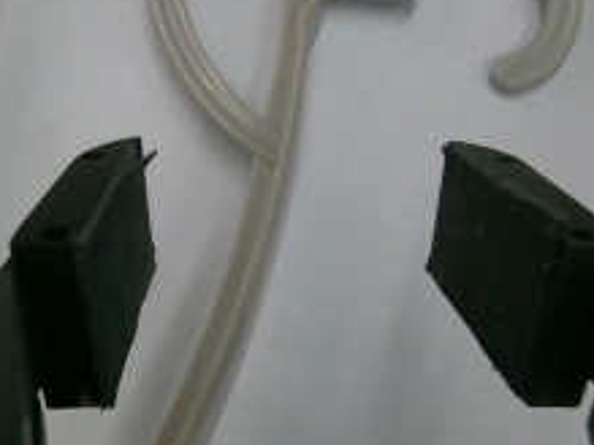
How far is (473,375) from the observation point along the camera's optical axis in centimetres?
16.0

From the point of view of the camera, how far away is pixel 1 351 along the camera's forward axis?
0.063 meters

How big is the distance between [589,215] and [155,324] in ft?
0.334

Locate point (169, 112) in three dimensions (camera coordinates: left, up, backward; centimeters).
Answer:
(3.5, 3.0, -16.1)

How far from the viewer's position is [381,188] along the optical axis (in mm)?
168

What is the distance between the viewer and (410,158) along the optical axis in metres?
0.172

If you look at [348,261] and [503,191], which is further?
[348,261]

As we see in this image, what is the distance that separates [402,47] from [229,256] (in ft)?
0.273

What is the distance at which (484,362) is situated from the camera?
0.162m

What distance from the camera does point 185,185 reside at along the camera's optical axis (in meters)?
0.157

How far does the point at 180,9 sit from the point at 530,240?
12.2cm

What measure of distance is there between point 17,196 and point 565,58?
16.7 cm

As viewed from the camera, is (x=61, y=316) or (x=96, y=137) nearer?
(x=61, y=316)

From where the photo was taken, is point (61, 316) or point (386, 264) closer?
point (61, 316)

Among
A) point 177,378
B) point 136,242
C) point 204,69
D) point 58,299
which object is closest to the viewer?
point 58,299

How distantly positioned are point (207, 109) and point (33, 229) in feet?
0.296

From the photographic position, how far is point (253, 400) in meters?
0.147

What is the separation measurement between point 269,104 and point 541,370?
10.6 cm

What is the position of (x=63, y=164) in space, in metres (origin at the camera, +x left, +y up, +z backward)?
(0.061, 0.015, -0.151)

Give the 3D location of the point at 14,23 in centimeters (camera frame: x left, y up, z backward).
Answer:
(7.8, 5.5, -15.8)

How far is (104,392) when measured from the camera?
3.30 inches

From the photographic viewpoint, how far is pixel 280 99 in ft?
0.550

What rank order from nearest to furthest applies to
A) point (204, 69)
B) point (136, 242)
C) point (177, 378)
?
point (136, 242) → point (177, 378) → point (204, 69)
